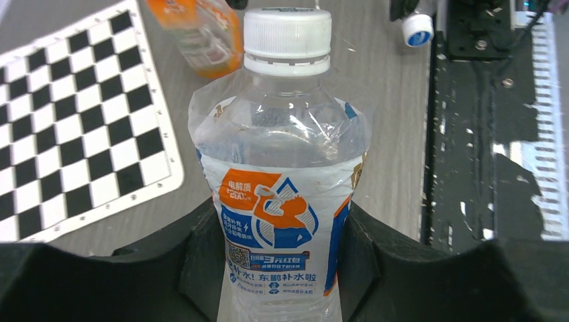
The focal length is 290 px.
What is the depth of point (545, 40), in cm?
34.1
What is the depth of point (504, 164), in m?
0.31
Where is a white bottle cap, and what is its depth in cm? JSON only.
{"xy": [287, 33], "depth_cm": 8.7}
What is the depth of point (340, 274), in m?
0.12
